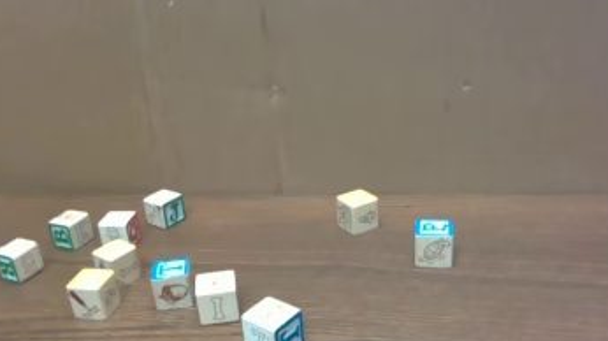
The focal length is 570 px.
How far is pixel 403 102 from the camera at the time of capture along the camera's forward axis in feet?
1.96

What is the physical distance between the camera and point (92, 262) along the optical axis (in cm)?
53.0

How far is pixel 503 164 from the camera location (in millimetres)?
603

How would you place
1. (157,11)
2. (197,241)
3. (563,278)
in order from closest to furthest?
(563,278) < (197,241) < (157,11)

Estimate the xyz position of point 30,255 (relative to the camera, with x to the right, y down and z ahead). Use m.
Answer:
(-0.259, 0.080, 0.510)

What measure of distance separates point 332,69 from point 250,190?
0.17 metres

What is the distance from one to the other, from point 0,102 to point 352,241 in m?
0.48

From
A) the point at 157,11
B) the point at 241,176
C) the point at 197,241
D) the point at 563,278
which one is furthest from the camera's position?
the point at 241,176

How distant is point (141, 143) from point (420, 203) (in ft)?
1.08

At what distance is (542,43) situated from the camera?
21.84 inches

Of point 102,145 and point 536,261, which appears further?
point 102,145

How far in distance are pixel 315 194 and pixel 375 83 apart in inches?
5.50

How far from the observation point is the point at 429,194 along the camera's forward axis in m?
0.63

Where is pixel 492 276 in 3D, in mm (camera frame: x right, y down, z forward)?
(148, 85, 467)

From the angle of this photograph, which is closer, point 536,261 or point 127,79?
point 536,261

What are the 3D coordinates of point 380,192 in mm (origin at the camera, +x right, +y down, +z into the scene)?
(81, 25, 637)

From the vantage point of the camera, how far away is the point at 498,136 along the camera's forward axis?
1.945ft

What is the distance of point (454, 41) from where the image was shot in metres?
0.57

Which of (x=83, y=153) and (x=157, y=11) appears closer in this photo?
(x=157, y=11)

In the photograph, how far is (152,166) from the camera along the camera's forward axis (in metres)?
0.68

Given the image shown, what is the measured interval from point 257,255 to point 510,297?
21.5 centimetres

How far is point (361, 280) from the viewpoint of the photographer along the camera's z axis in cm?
47.5

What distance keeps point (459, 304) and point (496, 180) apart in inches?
8.35
